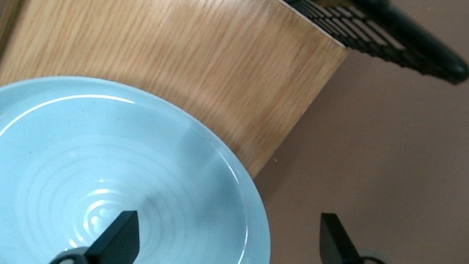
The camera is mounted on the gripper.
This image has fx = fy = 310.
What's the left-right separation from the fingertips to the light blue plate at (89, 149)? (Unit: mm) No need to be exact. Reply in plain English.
Close to 75 millimetres to the left.
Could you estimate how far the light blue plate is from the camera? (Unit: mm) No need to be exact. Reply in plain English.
I'd say 162 millimetres.
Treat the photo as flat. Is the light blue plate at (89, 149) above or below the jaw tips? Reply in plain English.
In the photo, the light blue plate at (89, 149) is above the jaw tips.
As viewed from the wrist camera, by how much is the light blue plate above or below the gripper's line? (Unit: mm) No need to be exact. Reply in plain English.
38 millimetres up in the tool frame.
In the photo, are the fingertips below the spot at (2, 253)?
No.
